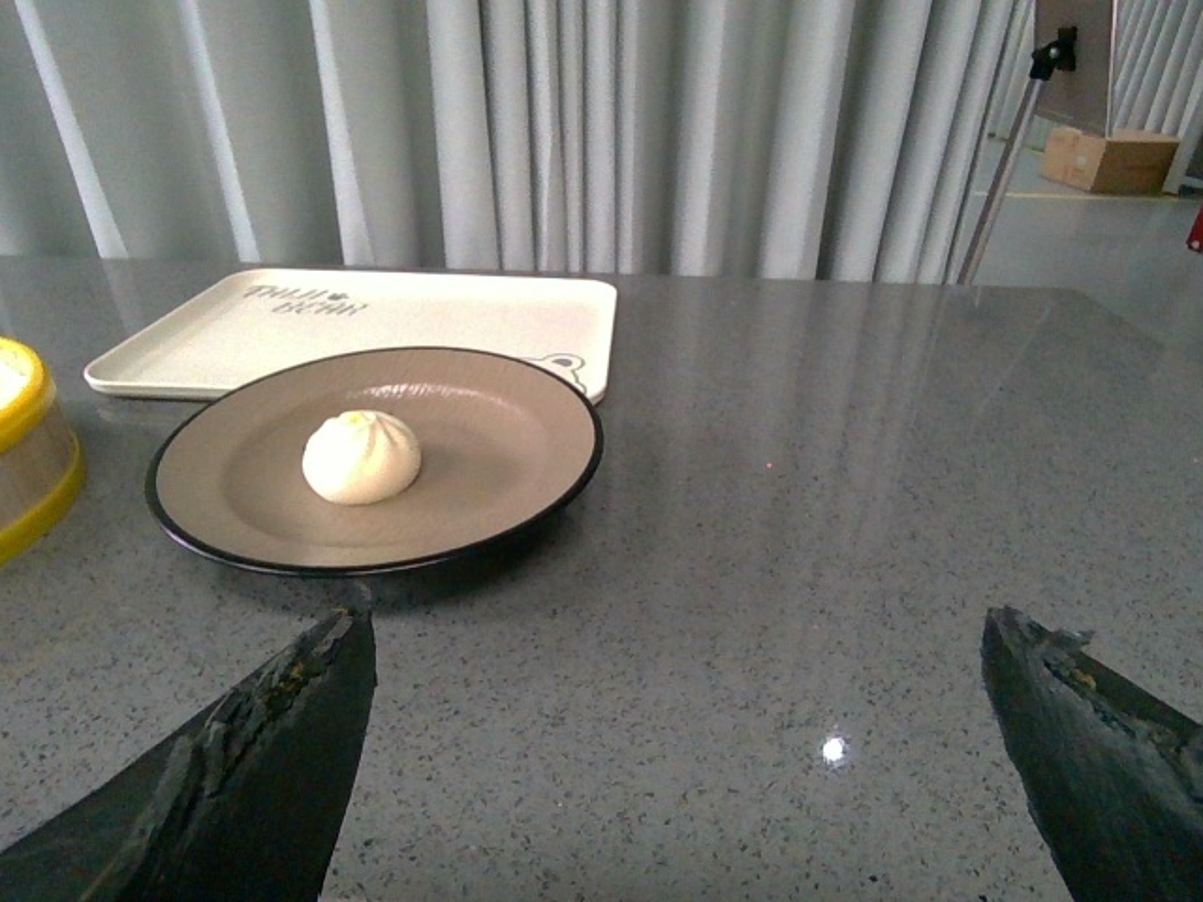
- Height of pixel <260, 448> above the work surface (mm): 33
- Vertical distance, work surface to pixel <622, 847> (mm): 0
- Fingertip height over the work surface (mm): 167
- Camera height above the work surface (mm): 238
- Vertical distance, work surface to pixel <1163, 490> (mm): 0
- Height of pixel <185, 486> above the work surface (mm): 43
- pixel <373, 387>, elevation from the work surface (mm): 38
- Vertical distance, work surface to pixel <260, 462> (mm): 30
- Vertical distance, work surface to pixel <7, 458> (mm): 50
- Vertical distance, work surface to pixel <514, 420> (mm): 34
